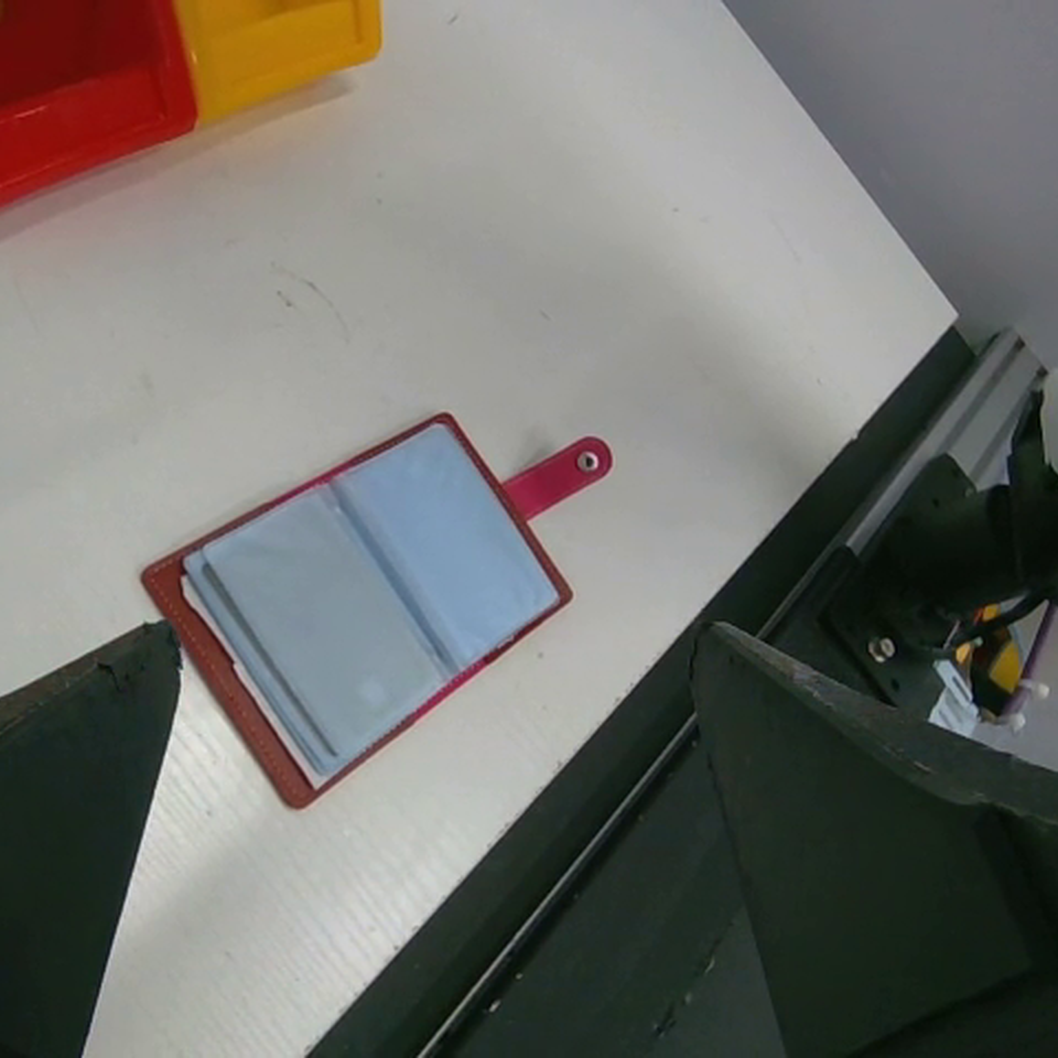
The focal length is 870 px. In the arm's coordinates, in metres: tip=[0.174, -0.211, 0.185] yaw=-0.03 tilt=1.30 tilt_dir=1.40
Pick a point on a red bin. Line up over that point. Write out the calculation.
Red bin: at (23, 76)
Where the gripper would land: (200, 765)
Error right in the image ~ -0.102 m
Error up in the image ~ 0.272 m
Image right, in the arm's axes = (cos(yaw), sin(yaw)) = (cos(-0.03), sin(-0.03)) = (1.000, -0.030)
Image up, in the arm's axes = (-sin(yaw), cos(yaw)) = (0.030, 1.000)
Move = error right * image right + error up * image up = -0.102 * (1.000, -0.030) + 0.272 * (0.030, 1.000) = (-0.094, 0.275) m
New position = tip + move = (0.174, -0.211) + (-0.094, 0.275) = (0.080, 0.064) m
Length of the move = sqrt((-0.094)**2 + 0.275**2) = 0.291 m
Lined up to begin with (within 0.02 m)? 0.291 >= 0.02, so no
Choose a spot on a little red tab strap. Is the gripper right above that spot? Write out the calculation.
Little red tab strap: at (541, 486)
Where the gripper would land: (200, 765)
Error right in the image ~ 0.142 m
Error up in the image ~ 0.134 m
Image right, in the arm's axes = (cos(yaw), sin(yaw)) = (cos(-0.03), sin(-0.03)) = (1.000, -0.030)
Image up, in the arm's axes = (-sin(yaw), cos(yaw)) = (0.030, 1.000)
Move = error right * image right + error up * image up = 0.142 * (1.000, -0.030) + 0.134 * (0.030, 1.000) = (0.146, 0.130) m
New position = tip + move = (0.174, -0.211) + (0.146, 0.130) = (0.320, -0.081) m
Length of the move = sqrt(0.146**2 + 0.130**2) = 0.195 m
Lined up (within 0.02 m)? 0.195 >= 0.02, so no
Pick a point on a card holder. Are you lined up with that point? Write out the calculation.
Card holder: at (344, 605)
Where the gripper would land: (200, 765)
Error right in the image ~ 0.047 m
Error up in the image ~ 0.062 m
Image right, in the arm's axes = (cos(yaw), sin(yaw)) = (cos(-0.03), sin(-0.03)) = (1.000, -0.030)
Image up, in the arm's axes = (-sin(yaw), cos(yaw)) = (0.030, 1.000)
Move = error right * image right + error up * image up = 0.047 * (1.000, -0.030) + 0.062 * (0.030, 1.000) = (0.049, 0.061) m
New position = tip + move = (0.174, -0.211) + (0.049, 0.061) = (0.223, -0.150) m
Length of the move = sqrt(0.049**2 + 0.061**2) = 0.078 m
Lined up (within 0.02 m)? 0.078 >= 0.02, so no
